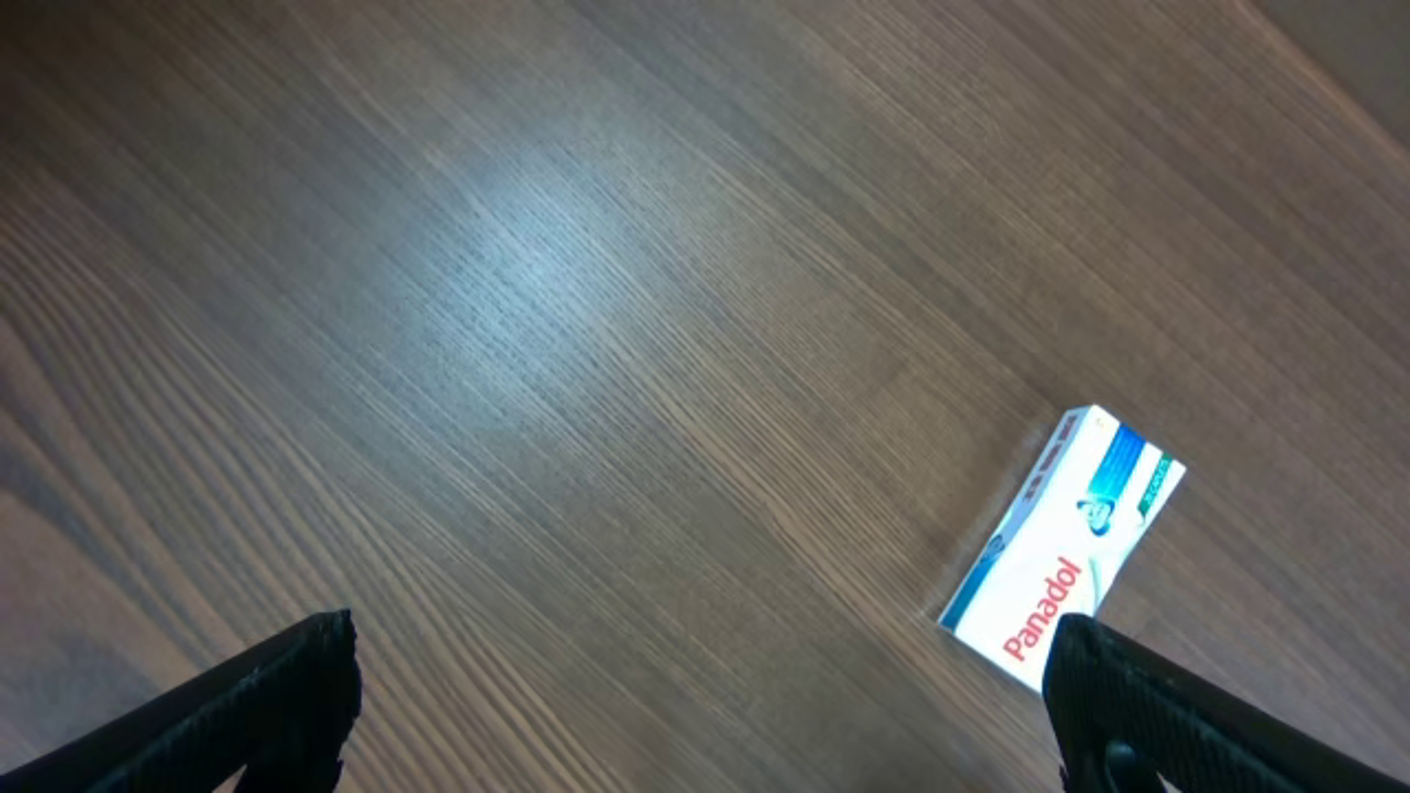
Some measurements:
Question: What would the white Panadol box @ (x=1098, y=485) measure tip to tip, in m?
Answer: close to 0.118 m

